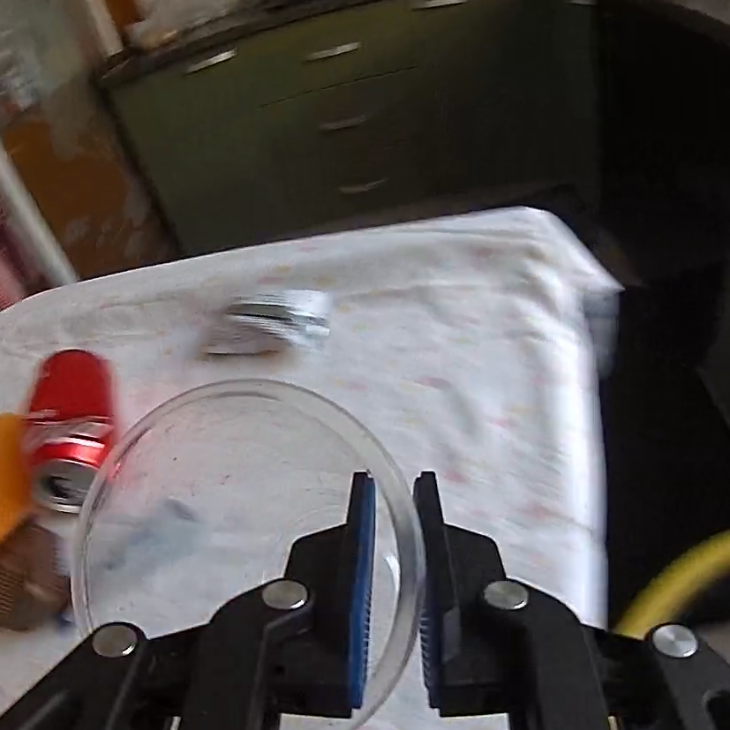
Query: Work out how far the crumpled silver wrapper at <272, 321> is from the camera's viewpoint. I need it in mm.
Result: 383 millimeters.
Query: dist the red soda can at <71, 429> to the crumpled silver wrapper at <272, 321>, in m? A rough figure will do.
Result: 0.16 meters.
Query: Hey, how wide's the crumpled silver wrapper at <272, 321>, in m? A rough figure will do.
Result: 0.05 meters.
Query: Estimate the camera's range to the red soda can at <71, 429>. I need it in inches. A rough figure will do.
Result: 12 inches.
